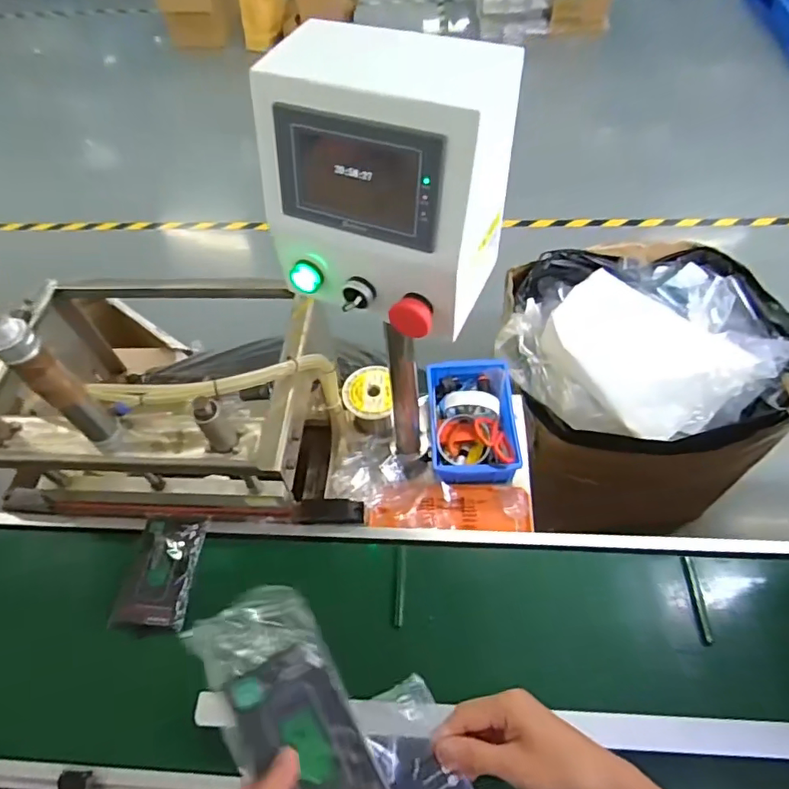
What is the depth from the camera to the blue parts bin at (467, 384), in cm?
86.3
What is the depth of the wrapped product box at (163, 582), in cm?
70.3
